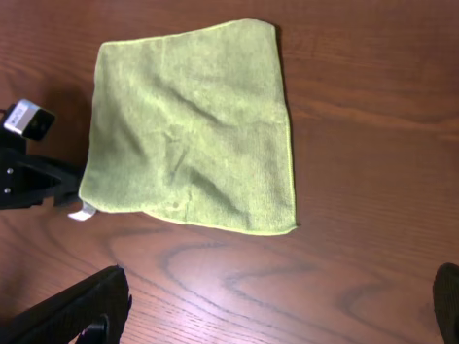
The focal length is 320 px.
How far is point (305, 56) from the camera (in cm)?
41.8
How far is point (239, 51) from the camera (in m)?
0.44
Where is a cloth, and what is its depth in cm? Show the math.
Pixel: (189, 164)
Opposite edges: (187, 33), (187, 223)
Size in the image = 223 - 33 = 190 px
Actual size ≈ 27.5 cm
Depth = focal length · actual size / size in the image = 320 · 27.5 / 190 = 46.3 cm
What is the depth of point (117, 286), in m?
0.09
